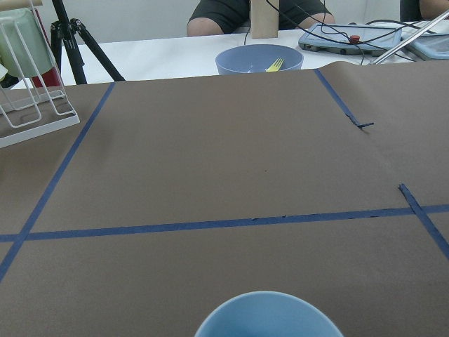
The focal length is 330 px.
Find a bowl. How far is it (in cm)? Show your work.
Position in the image: (247, 59)
Endpoints: (215, 60), (302, 55)
Size in pixels = sqrt((302 - 215)**2 + (60 - 55)**2) = 87 px
Real size ~ 19.7 cm
Depth = focal length * real size / size in pixels = 330 * 19.7 / 87 = 74.7 cm
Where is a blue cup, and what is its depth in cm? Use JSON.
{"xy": [257, 314], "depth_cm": 17.8}
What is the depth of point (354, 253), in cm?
29.3
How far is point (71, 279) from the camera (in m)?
0.287
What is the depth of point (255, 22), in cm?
114.1
